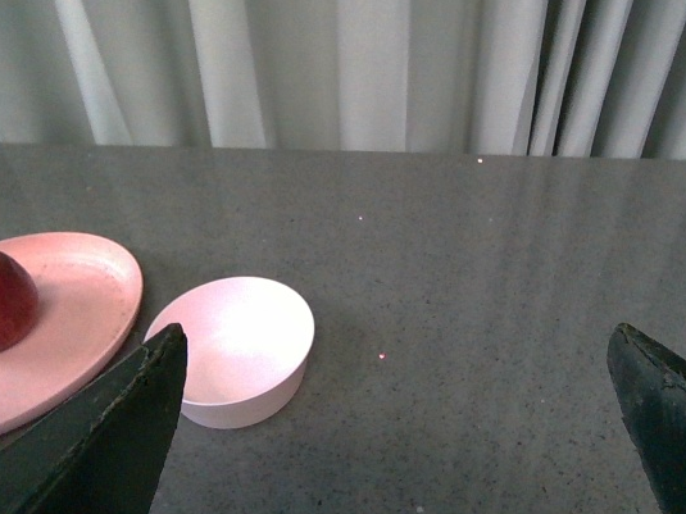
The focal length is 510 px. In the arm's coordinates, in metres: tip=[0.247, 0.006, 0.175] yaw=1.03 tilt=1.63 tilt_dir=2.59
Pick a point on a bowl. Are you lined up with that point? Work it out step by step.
Bowl: pixel (248, 327)
Going straight down, the gripper lands: below the picture
Offset right in the picture ~ -0.105 m
Offset up in the picture ~ 0.266 m
Picture right, in the arm's axes = (cos(yaw), sin(yaw)) = (cos(1.03), sin(1.03)) = (0.515, 0.857)
Picture up, in the arm's axes = (-sin(yaw), cos(yaw)) = (-0.857, 0.515)
Move = offset right * picture right + offset up * picture up = -0.105 * (0.515, 0.857) + 0.266 * (-0.857, 0.515) = (-0.282, 0.047) m
New position = tip + move = (0.247, 0.006) + (-0.282, 0.047) = (-0.035, 0.053) m
Length of the move = sqrt((-0.282)**2 + 0.047**2) = 0.286 m
Lined up (within 0.02 m)? 0.286 >= 0.02, so no
